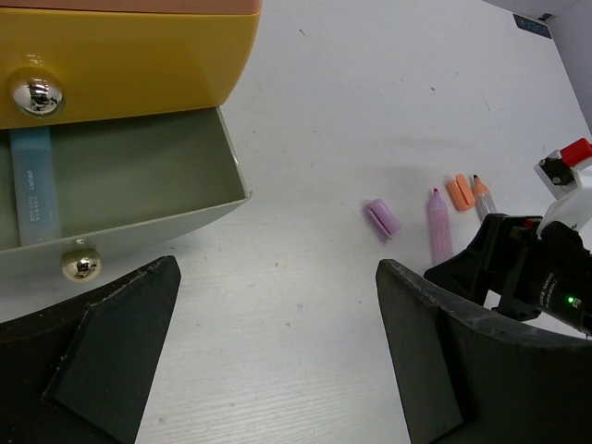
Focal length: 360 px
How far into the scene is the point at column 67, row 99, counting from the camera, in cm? approx. 19.0 centimeters
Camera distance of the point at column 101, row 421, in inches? approx. 3.7 inches
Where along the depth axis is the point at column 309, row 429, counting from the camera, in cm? approx. 30.9 centimeters
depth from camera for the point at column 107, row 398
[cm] approx. 9.6 centimeters
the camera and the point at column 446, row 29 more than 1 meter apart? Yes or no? no
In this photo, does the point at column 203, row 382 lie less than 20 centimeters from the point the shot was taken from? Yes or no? no
